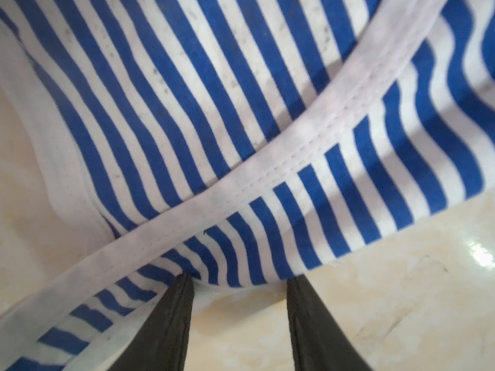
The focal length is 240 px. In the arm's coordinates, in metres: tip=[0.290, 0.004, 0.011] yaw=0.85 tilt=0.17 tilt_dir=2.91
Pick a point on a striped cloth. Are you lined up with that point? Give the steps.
Striped cloth: at (159, 56)
Where the gripper would land: (234, 290)
Error right in the image ≈ -0.021 m
Error up in the image ≈ 0.081 m
Image right, in the arm's axes = (cos(yaw), sin(yaw)) = (cos(0.85), sin(0.85)) = (0.660, 0.751)
Image up, in the arm's axes = (-sin(yaw), cos(yaw)) = (-0.751, 0.660)
Move = error right · image right + error up · image up = -0.021 · (0.660, 0.751) + 0.081 · (-0.751, 0.660) = (-0.075, 0.038) m
Target = tip + move = (0.290, 0.004) + (-0.075, 0.038) = (0.215, 0.042) m
Length of the move = √((-0.075)² + 0.038²) = 0.084 m
Lined up (within 0.02 m)? 0.084 ≥ 0.02, so no
